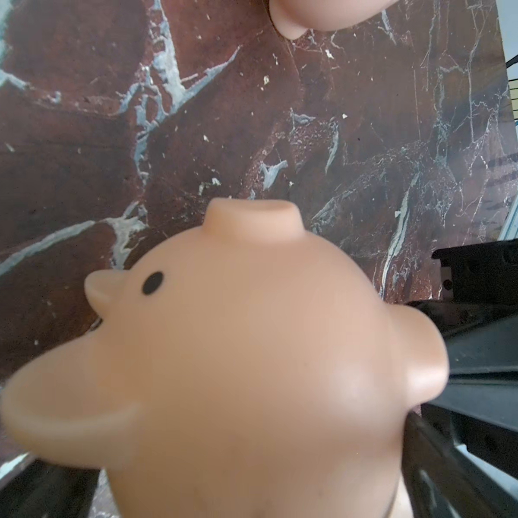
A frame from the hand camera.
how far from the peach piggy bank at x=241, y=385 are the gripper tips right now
approx. 3.9 centimetres
